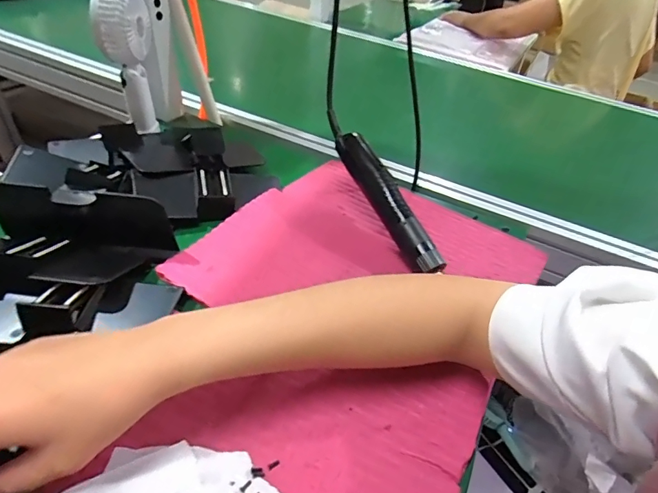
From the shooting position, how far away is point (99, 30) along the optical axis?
20.24 inches

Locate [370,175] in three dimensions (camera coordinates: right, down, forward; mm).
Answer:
(49, -81, 486)

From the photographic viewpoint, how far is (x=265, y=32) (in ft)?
4.497

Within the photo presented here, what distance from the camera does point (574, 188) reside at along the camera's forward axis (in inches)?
46.83

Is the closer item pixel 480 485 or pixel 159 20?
pixel 159 20

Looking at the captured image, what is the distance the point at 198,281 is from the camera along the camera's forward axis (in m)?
0.426

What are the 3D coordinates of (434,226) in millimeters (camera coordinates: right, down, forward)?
(131, -25, 518)

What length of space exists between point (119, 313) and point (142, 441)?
0.120 m

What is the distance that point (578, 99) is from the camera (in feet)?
3.191

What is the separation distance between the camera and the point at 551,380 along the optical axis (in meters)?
0.260

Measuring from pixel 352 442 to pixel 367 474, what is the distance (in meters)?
0.024

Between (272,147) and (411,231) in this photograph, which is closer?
(411,231)

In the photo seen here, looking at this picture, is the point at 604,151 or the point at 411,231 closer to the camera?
the point at 411,231

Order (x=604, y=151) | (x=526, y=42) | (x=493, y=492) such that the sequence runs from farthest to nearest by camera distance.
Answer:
1. (x=526, y=42)
2. (x=604, y=151)
3. (x=493, y=492)

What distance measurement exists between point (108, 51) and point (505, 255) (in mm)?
525

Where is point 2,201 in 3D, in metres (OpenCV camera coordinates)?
(-0.296, -0.042, 0.425)

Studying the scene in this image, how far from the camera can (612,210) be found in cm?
121.7

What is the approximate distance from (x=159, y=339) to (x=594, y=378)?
25.5 centimetres

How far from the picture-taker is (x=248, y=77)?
1.580 metres

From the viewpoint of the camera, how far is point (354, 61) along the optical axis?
1.264 metres

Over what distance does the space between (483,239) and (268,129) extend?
0.391m

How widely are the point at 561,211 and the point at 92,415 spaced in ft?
4.313

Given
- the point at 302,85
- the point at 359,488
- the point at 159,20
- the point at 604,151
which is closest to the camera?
the point at 359,488
